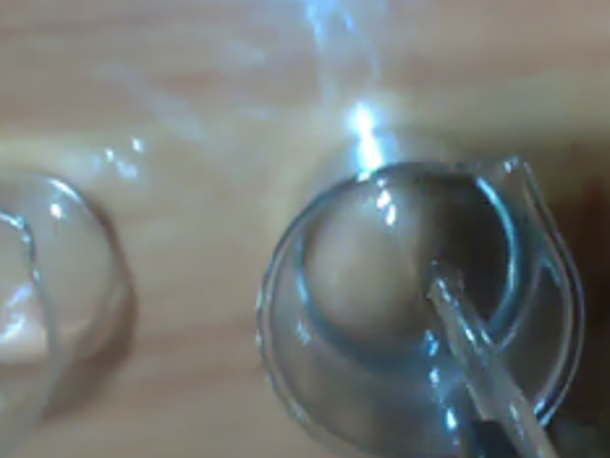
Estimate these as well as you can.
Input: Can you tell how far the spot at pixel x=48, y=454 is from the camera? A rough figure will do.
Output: roughly 44 cm
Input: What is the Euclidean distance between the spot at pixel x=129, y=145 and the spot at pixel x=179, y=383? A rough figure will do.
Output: roughly 9 cm
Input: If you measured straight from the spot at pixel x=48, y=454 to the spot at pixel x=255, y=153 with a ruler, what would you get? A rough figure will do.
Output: roughly 13 cm
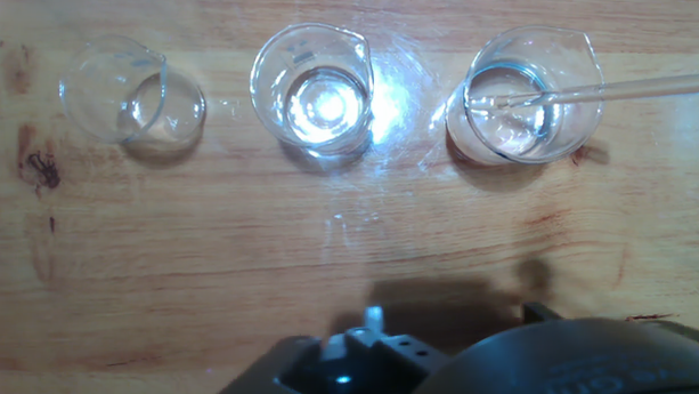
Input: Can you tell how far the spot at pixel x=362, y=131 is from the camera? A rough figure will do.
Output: roughly 43 cm
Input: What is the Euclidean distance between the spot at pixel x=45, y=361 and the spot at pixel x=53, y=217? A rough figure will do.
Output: roughly 12 cm
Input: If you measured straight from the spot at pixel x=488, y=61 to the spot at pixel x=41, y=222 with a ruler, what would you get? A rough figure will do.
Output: roughly 39 cm
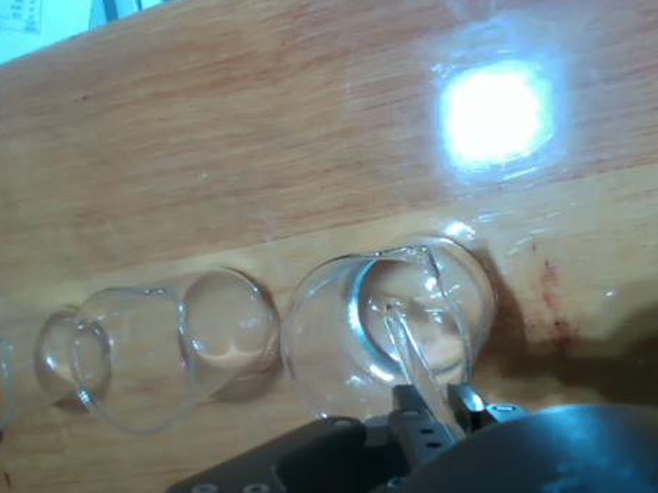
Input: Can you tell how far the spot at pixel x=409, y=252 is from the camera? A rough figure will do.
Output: roughly 37 cm
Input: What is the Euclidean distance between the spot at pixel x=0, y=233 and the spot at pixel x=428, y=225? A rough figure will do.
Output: roughly 33 cm
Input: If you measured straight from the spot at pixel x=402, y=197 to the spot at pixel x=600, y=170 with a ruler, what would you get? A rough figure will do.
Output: roughly 11 cm
